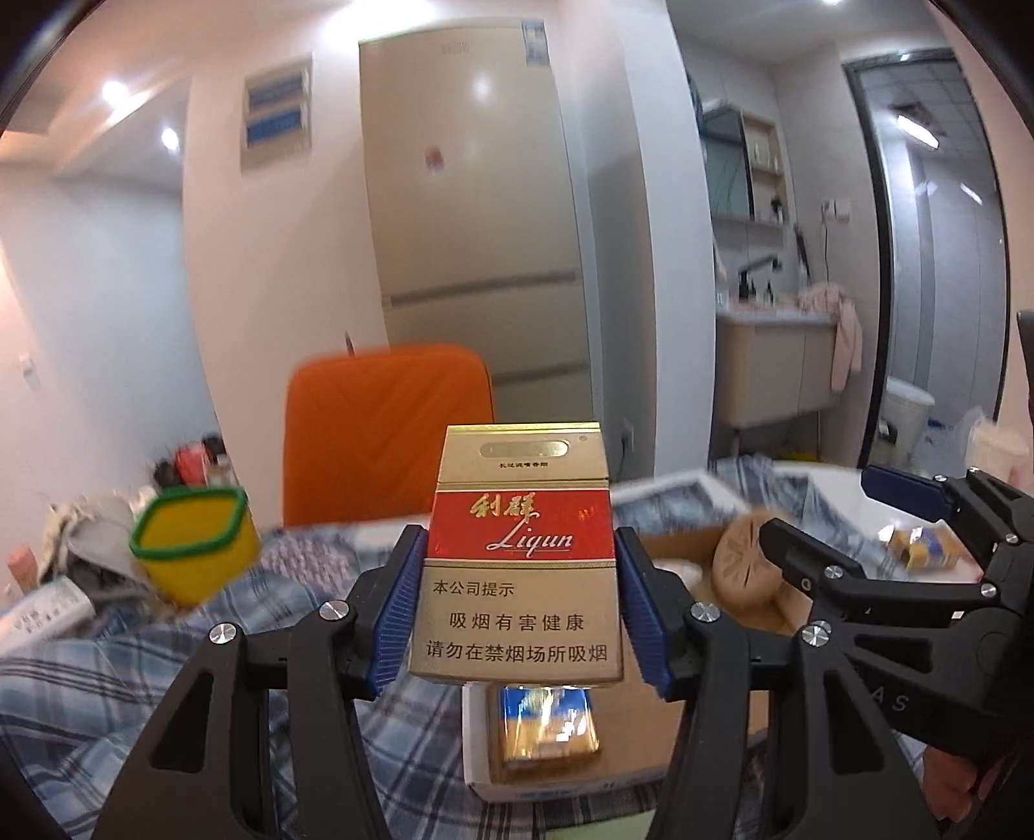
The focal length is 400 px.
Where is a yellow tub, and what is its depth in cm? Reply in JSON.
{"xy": [194, 550], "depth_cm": 25.3}
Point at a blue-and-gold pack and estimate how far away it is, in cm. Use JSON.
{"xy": [547, 727], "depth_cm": 17.9}
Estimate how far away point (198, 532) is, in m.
0.311
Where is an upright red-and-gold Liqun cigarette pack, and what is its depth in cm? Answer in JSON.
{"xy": [521, 563], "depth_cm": 10.5}
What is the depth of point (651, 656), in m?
0.073
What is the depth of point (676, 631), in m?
0.069
